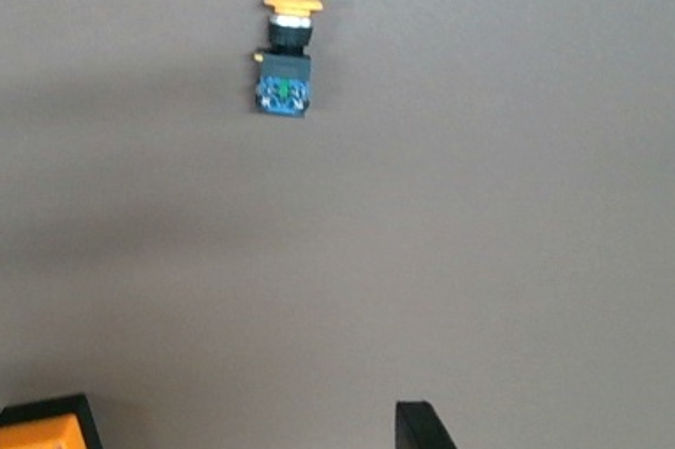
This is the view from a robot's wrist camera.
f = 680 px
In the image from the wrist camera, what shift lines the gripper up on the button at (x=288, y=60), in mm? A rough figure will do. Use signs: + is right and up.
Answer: [45, 97]
